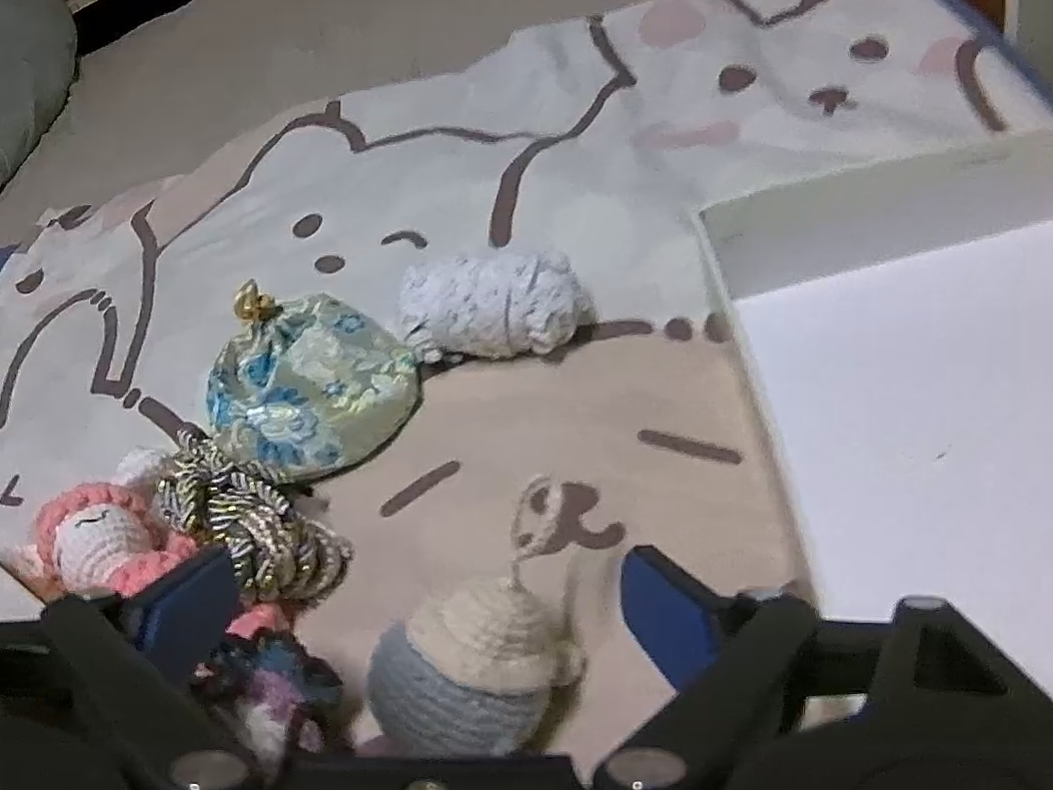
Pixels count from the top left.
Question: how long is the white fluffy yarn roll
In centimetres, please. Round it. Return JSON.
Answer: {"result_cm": 8}

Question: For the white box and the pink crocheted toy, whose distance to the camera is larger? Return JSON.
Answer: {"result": "pink crocheted toy"}

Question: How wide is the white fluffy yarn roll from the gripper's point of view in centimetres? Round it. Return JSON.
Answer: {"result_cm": 4}

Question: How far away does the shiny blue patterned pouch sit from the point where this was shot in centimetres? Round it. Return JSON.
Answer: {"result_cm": 30}

